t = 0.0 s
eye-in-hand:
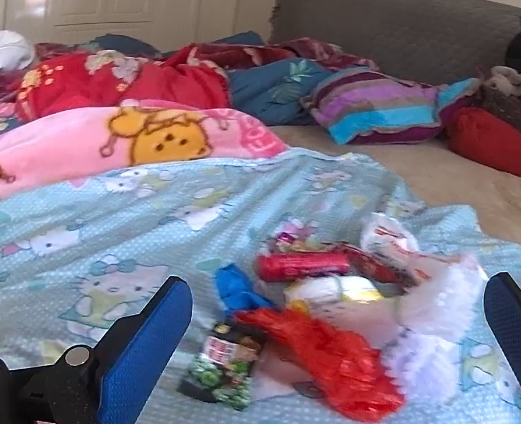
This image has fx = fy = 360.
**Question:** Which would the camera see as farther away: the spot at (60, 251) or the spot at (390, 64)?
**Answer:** The spot at (390, 64)

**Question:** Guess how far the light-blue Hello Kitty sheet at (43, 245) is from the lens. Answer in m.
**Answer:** About 0.377 m

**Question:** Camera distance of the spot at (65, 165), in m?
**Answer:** About 0.528 m

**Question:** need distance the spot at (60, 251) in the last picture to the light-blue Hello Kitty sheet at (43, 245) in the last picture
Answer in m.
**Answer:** About 0.028 m

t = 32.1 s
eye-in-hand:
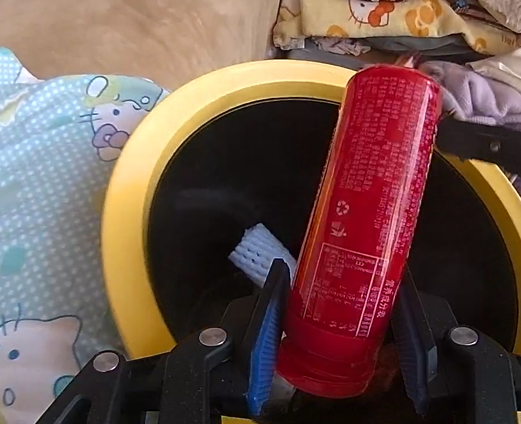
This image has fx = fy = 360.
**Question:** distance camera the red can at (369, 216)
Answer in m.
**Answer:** About 0.087 m

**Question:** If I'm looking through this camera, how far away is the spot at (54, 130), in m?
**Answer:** About 0.233 m

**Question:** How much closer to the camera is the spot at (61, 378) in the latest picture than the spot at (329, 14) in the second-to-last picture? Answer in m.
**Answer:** 1.720 m

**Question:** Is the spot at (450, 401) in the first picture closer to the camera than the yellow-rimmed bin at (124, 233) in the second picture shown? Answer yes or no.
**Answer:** No

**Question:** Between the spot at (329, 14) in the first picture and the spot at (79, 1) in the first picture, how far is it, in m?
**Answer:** About 1.790 m

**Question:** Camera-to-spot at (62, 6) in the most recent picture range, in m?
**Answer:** About 0.407 m

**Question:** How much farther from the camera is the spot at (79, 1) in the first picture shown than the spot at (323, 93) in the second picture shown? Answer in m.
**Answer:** 1.763 m

